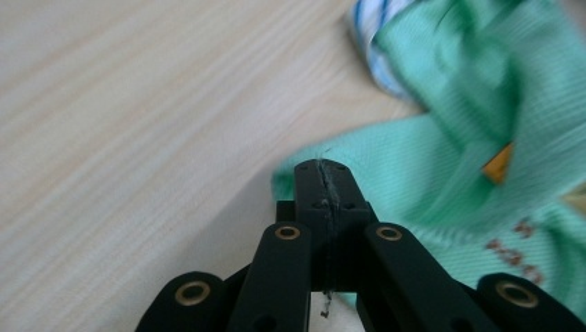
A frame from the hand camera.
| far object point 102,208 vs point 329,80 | point 329,80 |
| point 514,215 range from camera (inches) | 4.6 |
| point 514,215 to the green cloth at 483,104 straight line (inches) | 2.5 |
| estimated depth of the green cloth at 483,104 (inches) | 6.0 |
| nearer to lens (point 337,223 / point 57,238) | point 337,223 |
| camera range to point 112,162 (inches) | 5.1 |
